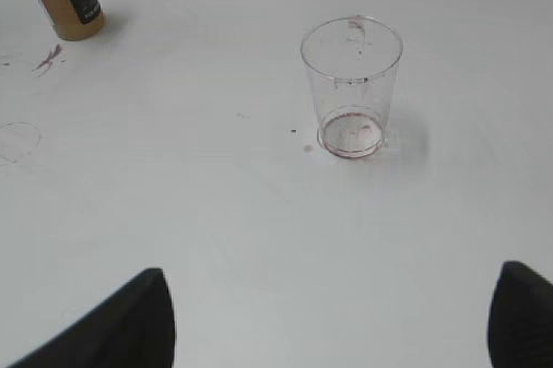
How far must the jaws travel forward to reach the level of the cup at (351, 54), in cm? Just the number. 33.0
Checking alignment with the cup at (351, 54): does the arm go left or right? right
